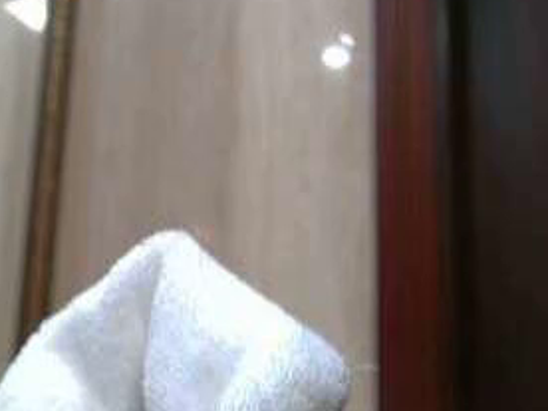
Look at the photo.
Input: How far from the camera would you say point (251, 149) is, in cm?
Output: 84.5 cm
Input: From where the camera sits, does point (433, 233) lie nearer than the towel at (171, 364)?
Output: no
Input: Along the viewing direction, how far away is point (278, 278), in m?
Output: 0.784 m
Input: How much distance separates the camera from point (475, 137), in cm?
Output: 79.6 cm
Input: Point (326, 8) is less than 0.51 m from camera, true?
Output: no
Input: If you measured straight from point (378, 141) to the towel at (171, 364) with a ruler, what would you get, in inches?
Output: 23.2 in
